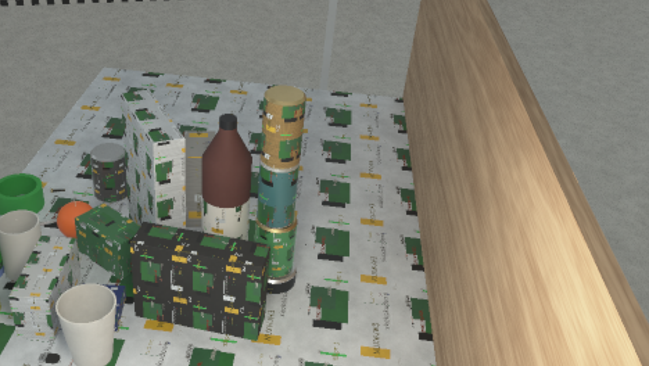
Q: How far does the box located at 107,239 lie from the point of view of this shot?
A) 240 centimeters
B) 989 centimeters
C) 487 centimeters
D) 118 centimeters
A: D)
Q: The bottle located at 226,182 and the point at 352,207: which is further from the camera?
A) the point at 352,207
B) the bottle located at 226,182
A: A)
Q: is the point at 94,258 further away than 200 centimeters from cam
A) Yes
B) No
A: B)
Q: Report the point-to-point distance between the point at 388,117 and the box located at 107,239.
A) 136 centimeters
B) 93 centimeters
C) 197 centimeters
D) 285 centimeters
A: B)
